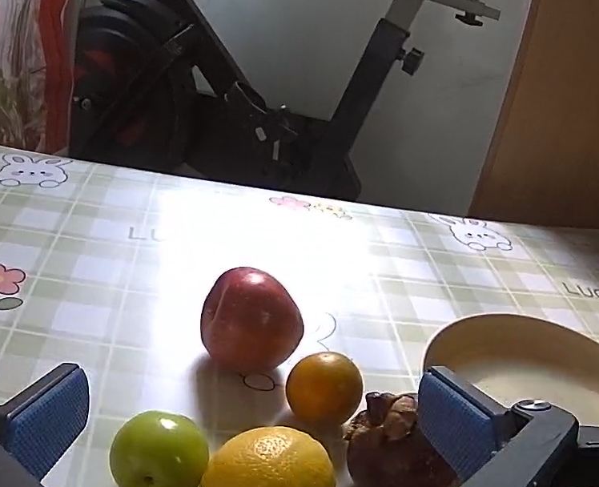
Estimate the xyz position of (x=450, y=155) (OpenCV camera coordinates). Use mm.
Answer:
(386, -221, 1483)

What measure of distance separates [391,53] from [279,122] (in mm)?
288

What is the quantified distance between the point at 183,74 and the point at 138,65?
107 mm

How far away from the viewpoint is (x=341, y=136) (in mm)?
1190

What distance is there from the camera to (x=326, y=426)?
288 mm

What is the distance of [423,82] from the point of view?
4.686 feet

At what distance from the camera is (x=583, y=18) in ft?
2.145

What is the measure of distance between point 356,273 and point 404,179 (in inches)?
45.57

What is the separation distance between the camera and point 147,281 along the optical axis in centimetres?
36.9

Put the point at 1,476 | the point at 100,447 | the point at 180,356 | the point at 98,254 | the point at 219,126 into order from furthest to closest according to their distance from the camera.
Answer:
1. the point at 219,126
2. the point at 98,254
3. the point at 180,356
4. the point at 100,447
5. the point at 1,476

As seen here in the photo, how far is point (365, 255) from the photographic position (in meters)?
0.428

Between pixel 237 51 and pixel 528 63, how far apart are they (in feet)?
2.962

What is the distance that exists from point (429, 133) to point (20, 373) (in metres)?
1.324

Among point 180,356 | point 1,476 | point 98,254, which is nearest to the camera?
point 1,476

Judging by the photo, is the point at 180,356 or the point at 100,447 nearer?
the point at 100,447

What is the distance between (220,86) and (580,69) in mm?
788

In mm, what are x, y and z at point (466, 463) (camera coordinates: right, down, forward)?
(34, 43, 110)

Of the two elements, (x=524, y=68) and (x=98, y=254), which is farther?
(x=524, y=68)

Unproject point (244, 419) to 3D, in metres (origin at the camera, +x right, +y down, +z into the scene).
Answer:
(-0.026, 0.086, 0.284)

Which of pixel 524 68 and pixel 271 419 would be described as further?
pixel 524 68

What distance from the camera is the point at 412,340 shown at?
0.354m

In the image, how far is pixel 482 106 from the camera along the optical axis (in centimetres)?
142.3

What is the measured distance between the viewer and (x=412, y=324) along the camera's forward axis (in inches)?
14.40
